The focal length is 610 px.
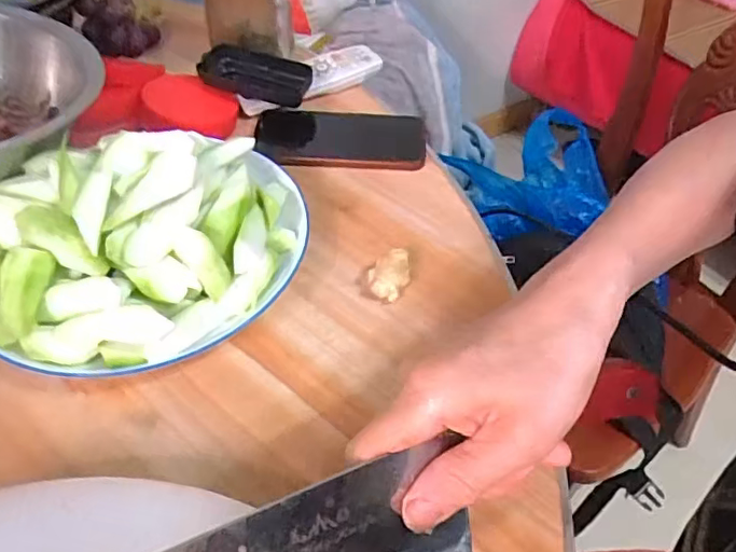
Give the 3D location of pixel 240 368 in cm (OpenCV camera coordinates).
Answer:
(-8.6, 6.3, 41.9)

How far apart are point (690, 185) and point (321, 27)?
0.76 metres

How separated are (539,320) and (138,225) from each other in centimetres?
27.5

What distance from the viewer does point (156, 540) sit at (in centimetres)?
31.0

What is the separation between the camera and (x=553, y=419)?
24.1cm

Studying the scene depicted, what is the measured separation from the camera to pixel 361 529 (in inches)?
10.03

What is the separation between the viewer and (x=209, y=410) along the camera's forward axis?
0.40m

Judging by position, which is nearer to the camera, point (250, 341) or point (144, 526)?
point (144, 526)

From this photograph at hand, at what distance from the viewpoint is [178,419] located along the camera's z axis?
391 mm

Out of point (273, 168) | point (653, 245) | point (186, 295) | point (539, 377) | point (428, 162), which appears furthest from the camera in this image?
point (428, 162)

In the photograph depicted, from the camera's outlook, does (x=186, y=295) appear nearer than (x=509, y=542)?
No

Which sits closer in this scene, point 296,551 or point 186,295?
point 296,551

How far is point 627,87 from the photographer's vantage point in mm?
964

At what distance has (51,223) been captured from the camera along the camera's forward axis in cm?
39.9

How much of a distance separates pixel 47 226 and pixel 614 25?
1.60 metres

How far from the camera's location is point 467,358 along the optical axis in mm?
245

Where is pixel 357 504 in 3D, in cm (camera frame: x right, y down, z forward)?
(-0.4, 9.4, 25.2)

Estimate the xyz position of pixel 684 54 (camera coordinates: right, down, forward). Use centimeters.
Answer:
(77.3, -54.0, 146.3)

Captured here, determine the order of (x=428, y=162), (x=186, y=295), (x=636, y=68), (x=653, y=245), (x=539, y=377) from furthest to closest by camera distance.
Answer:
(x=636, y=68)
(x=428, y=162)
(x=186, y=295)
(x=653, y=245)
(x=539, y=377)

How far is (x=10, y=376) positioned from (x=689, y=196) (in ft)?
1.43

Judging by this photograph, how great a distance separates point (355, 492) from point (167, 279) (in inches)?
8.57

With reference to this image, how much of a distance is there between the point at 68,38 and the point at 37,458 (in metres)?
0.36

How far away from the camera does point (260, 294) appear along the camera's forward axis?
0.43 metres
